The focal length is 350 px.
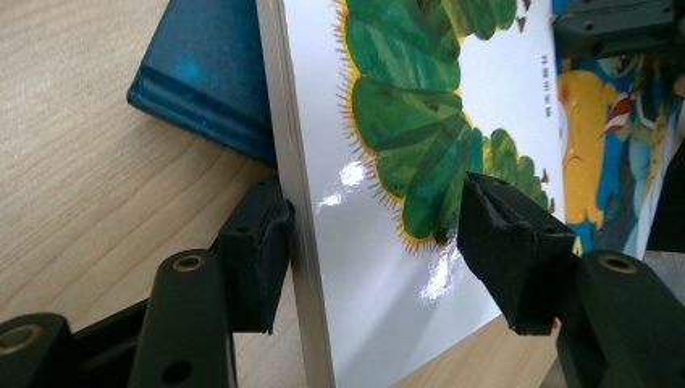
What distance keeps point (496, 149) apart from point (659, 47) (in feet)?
0.313

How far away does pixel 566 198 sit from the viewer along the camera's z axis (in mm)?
180

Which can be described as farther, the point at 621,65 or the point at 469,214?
the point at 621,65

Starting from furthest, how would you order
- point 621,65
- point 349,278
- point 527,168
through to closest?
point 621,65
point 527,168
point 349,278

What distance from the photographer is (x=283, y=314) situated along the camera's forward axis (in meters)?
0.143

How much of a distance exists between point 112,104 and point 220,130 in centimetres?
4.1

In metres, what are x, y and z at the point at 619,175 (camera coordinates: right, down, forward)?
(0.163, -0.011, 0.205)

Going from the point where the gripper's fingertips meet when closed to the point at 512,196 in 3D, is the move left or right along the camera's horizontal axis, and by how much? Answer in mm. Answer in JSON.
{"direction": "right", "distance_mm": 30}

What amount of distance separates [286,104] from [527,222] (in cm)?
5.6

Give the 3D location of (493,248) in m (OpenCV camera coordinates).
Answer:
(0.034, 0.012, 0.079)

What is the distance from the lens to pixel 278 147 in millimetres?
81

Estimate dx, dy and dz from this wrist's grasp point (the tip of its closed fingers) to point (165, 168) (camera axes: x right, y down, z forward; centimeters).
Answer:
(-7.0, -1.0, 0.7)

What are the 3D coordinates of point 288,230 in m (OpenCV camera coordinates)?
(-0.013, 0.009, 0.082)

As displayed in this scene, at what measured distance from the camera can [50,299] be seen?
0.350ft

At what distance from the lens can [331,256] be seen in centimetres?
8.0

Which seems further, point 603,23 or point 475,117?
point 603,23

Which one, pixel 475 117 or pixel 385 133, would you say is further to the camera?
pixel 475 117

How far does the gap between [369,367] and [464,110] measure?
0.075 m

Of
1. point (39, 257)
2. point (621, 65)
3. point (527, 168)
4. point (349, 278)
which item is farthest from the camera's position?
point (621, 65)

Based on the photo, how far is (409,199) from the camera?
0.299ft

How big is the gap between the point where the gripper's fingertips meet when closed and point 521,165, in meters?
0.059

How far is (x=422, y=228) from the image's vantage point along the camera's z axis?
9.4 cm

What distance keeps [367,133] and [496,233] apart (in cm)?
3.7

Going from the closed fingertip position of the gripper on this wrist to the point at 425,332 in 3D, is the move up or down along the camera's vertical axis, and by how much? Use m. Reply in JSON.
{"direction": "down", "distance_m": 0.036}

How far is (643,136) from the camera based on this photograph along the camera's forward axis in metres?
0.216

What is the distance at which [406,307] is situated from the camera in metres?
0.093

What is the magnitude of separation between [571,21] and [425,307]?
0.435 feet
